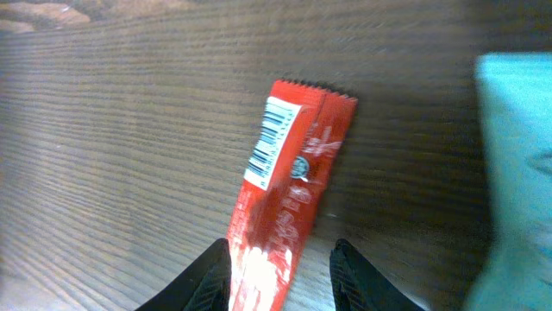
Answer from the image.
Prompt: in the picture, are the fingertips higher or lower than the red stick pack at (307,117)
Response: lower

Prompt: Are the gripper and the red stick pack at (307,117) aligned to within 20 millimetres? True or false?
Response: false

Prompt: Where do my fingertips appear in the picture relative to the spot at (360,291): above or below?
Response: above

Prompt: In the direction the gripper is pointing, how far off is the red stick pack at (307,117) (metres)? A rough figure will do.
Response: 0.02 metres

